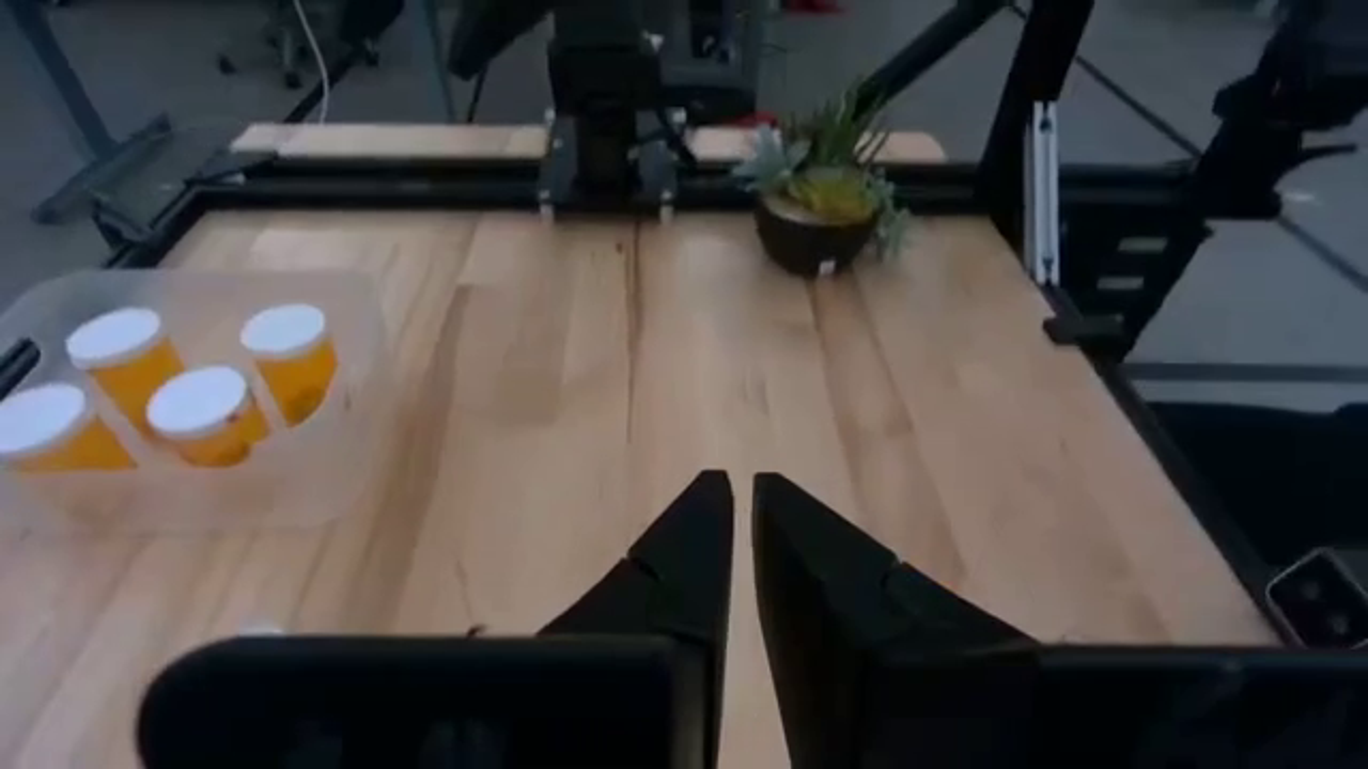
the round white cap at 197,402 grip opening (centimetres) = 4.4
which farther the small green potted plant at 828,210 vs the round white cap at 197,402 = small green potted plant
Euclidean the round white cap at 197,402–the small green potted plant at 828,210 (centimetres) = 42.0
